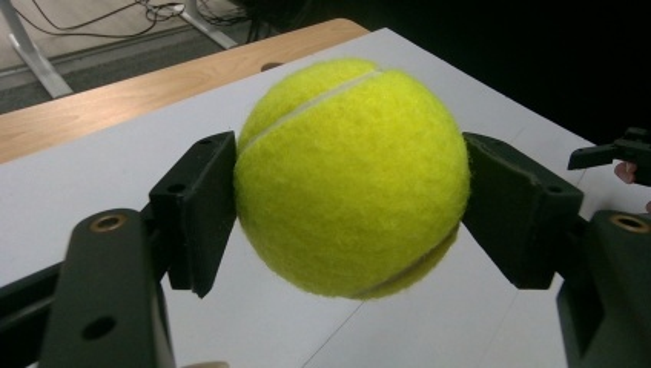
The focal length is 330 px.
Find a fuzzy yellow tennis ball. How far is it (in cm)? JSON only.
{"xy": [353, 177], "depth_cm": 7.8}
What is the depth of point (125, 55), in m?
1.598
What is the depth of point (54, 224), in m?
0.265
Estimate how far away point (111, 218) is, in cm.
7.4
